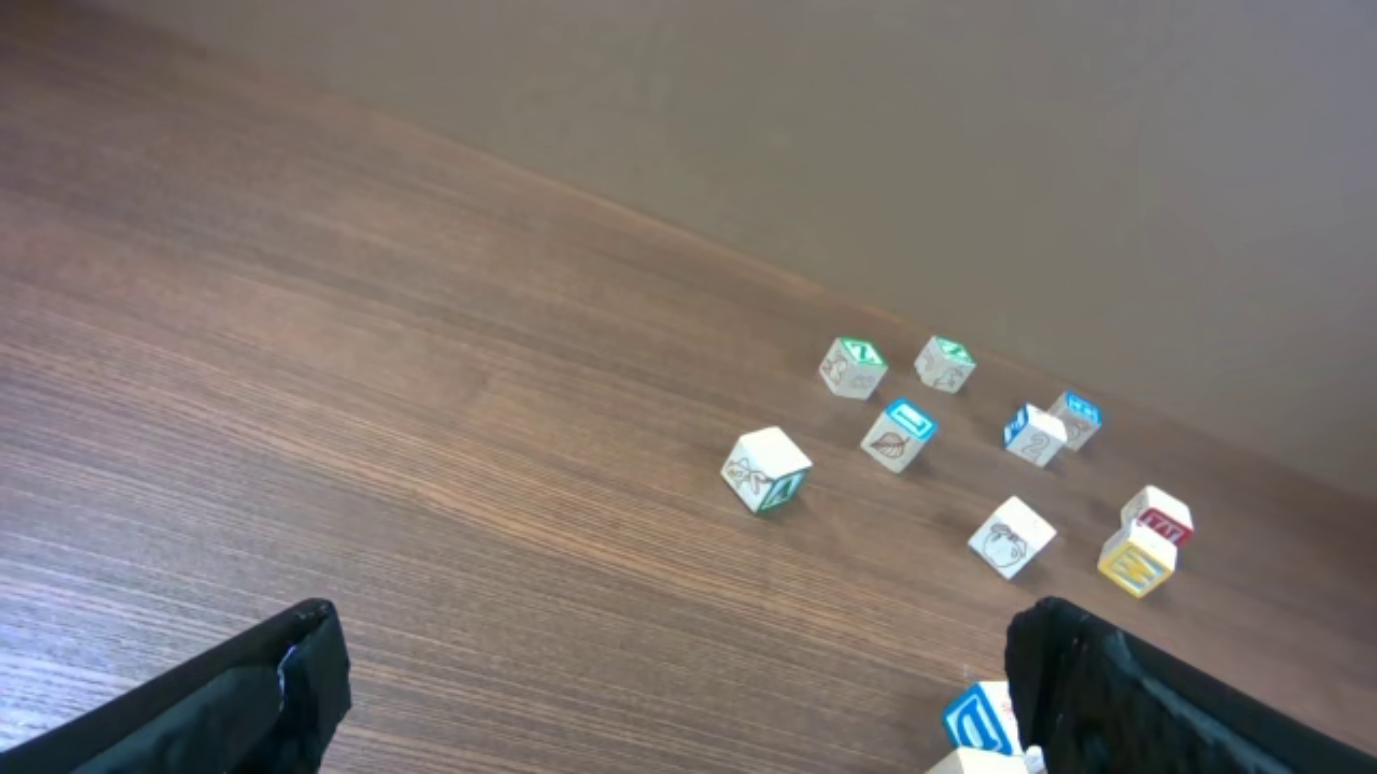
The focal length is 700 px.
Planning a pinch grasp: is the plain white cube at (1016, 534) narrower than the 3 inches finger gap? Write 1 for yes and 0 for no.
1
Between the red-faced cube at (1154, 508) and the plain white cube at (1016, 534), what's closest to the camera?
The plain white cube.
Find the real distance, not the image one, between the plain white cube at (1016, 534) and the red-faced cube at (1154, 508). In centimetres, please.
~15.2 centimetres.
